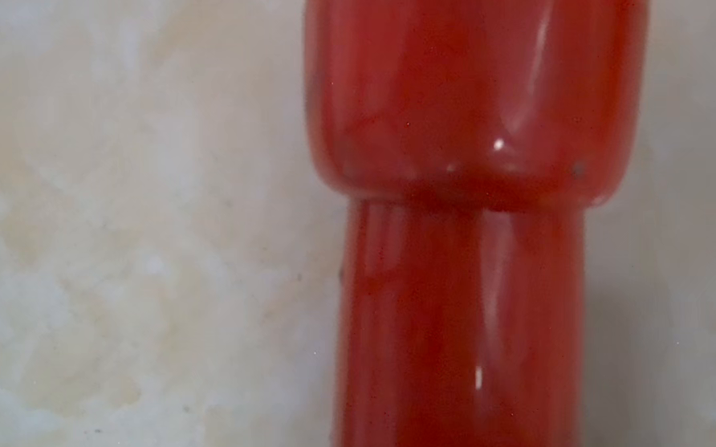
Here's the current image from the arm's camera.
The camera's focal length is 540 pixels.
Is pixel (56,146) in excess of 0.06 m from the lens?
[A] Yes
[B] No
A
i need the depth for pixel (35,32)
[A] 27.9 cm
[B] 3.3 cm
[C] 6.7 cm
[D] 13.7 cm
D
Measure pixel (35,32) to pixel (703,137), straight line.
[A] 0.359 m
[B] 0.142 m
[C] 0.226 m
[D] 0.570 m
B
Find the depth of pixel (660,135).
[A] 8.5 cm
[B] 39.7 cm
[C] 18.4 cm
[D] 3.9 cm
A
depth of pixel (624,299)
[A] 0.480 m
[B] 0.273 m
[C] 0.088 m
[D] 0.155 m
C
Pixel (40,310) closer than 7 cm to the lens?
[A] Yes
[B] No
B
